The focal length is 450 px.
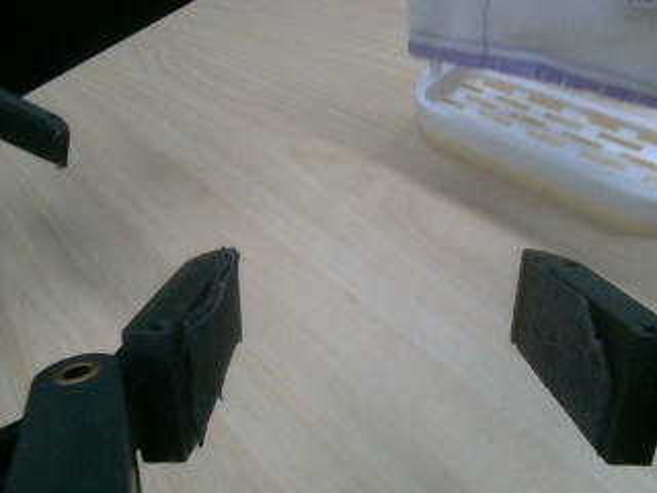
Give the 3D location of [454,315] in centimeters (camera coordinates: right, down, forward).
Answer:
(5.8, 3.1, 20.2)

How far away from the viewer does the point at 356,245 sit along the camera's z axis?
9.35 inches

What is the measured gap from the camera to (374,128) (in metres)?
0.29

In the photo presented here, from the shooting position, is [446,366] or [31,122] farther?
[31,122]

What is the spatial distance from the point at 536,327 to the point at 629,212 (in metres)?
0.14

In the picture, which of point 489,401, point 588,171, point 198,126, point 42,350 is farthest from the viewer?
point 198,126

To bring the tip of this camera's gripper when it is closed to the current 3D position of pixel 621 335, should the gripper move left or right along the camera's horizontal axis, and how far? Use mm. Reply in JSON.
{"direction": "right", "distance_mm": 36}

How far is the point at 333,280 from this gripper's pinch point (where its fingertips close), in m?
0.12

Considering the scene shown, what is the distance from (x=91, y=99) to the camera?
1.264 feet

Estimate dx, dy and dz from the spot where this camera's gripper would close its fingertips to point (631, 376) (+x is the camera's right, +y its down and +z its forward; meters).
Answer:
(0.036, 0.012, -0.044)

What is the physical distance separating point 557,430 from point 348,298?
0.10 metres

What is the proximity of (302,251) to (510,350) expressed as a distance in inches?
4.49

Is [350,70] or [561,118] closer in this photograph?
[561,118]

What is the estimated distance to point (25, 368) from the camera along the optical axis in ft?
0.76

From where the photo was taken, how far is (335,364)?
0.20 metres

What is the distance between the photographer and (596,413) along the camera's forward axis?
74 mm

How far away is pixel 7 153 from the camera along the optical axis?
0.36 m

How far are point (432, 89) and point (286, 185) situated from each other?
10.7 cm

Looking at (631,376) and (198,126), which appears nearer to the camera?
(631,376)

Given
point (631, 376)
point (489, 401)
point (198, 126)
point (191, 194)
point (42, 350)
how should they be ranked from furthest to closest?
point (198, 126), point (191, 194), point (42, 350), point (489, 401), point (631, 376)

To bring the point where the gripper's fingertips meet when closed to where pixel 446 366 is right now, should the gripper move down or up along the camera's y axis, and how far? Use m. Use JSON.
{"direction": "down", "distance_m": 0.043}

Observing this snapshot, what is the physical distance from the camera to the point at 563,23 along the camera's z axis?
0.17m

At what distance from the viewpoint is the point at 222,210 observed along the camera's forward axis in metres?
0.27

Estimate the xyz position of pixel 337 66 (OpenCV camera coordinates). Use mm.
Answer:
(7, -140, 348)

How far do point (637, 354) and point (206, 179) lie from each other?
0.883ft

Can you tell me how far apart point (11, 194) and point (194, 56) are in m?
0.19

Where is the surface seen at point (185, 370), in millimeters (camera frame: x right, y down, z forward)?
(-23, 20, 70)
